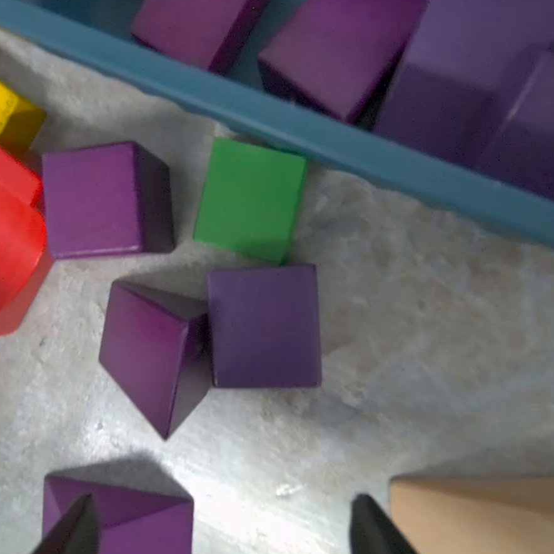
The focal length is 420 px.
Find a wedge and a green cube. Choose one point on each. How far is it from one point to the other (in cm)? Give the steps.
Wedge: at (265, 325), depth ≈ 11.1 cm
Green cube: at (249, 197), depth ≈ 11.9 cm
Difference in the image plane ≈ 3.3 cm
Depth difference = 11.9 - 11.1 = 0.8 cm
Total distance = √(difference in the image plane² + depth difference²) = √(3.3² + 0.8²) = 3.4 cm
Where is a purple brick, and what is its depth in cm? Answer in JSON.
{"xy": [146, 544], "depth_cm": 13.0}
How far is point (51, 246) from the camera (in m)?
0.115
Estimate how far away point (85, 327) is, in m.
0.144
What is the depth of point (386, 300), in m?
0.127
